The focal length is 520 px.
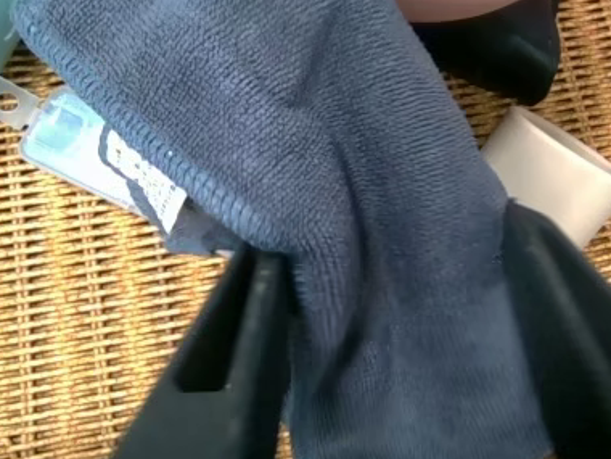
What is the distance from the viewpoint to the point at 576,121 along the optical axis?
0.238 meters

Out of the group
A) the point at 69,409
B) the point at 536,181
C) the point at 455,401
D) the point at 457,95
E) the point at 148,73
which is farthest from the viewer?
the point at 457,95

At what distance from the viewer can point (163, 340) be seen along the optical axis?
0.222 meters

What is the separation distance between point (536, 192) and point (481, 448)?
0.305ft

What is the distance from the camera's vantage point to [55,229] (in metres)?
0.233

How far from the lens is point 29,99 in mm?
233

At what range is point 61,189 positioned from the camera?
236 millimetres

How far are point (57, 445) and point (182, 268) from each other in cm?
8.5

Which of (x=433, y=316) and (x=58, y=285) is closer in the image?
(x=433, y=316)

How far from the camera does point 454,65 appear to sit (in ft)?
0.739

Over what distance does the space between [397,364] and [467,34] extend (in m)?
0.145

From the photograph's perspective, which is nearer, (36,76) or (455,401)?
(455,401)

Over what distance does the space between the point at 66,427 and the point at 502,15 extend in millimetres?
242

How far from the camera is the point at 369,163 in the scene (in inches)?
4.78

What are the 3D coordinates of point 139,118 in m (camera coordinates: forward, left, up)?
(0.113, 0.034, 0.023)

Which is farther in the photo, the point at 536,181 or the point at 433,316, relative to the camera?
the point at 536,181

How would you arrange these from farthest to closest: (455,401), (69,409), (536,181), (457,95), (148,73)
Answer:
1. (457,95)
2. (69,409)
3. (536,181)
4. (455,401)
5. (148,73)

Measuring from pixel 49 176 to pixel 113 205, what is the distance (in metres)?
0.031

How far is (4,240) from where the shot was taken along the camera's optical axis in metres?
0.231

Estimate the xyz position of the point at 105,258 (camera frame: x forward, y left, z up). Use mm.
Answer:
(230, 85, -13)

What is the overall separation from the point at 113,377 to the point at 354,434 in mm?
125

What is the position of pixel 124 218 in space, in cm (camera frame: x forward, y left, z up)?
(23.3, 7.7, 0.5)

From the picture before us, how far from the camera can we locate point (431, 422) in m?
0.134
